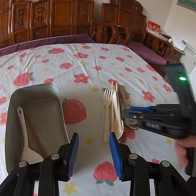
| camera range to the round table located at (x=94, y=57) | 49.0 centimeters |
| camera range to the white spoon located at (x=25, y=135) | 19.3 centimeters |
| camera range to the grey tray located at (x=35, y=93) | 25.1 centimeters |
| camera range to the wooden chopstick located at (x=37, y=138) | 20.1 centimeters |
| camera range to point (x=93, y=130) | 24.4 centimeters |
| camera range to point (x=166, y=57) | 111.5 centimeters |
